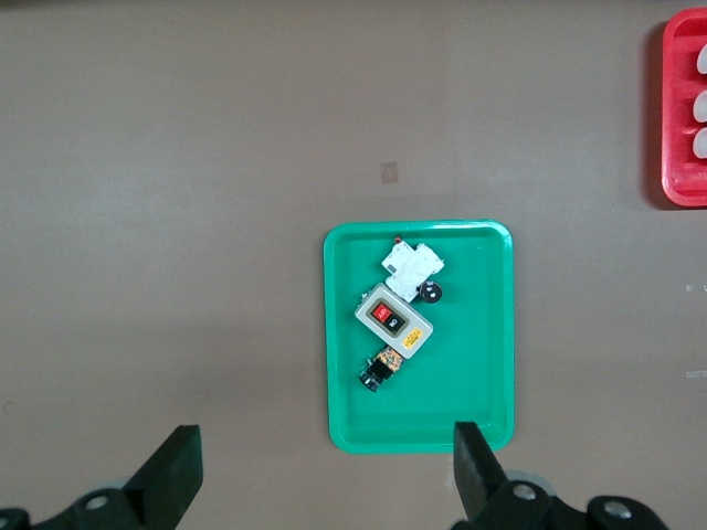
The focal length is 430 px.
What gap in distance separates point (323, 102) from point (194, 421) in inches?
20.15

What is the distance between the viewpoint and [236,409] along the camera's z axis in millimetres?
644

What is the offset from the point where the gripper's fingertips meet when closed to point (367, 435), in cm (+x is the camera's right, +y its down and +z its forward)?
(2.5, 18.2, 46.4)

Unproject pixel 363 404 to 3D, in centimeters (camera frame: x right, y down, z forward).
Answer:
(1.0, 20.1, 63.7)

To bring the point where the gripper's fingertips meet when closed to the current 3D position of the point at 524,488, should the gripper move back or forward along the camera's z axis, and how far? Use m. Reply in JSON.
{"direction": "back", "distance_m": 0.060}

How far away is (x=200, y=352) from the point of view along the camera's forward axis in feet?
2.100

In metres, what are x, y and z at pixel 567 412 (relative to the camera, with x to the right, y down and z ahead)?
(0.312, 0.212, 0.632)

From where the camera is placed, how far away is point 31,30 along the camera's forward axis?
61.7 cm

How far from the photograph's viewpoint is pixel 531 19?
0.598m

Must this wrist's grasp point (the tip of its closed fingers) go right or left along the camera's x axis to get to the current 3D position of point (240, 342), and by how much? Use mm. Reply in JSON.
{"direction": "left", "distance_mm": 164}

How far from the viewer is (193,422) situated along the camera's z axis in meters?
0.647

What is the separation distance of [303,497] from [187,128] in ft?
1.897

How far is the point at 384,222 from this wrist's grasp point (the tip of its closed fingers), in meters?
0.462

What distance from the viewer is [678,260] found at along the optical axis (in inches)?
24.23

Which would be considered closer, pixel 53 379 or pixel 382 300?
pixel 382 300

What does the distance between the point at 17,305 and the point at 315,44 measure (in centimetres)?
59.2

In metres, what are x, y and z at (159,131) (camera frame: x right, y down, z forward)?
(-0.288, -0.201, 0.621)

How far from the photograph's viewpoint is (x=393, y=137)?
0.613 metres

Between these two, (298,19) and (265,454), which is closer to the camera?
(298,19)

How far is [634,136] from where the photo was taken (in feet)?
1.988

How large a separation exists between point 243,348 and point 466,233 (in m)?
0.367

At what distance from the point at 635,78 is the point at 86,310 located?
870 mm

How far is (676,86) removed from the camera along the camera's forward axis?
1.959 ft

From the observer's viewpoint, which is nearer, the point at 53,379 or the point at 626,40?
the point at 626,40

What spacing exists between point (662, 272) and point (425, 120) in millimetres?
408
